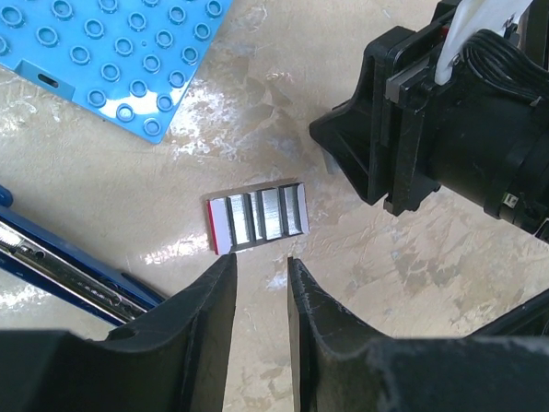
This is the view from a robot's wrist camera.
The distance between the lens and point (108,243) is 8.9 inches.
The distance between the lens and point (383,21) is 11.2 inches.
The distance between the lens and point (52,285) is 7.6 inches.
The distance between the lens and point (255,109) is 9.9 inches.
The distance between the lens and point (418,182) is 7.1 inches.
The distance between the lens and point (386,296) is 12.7 inches.
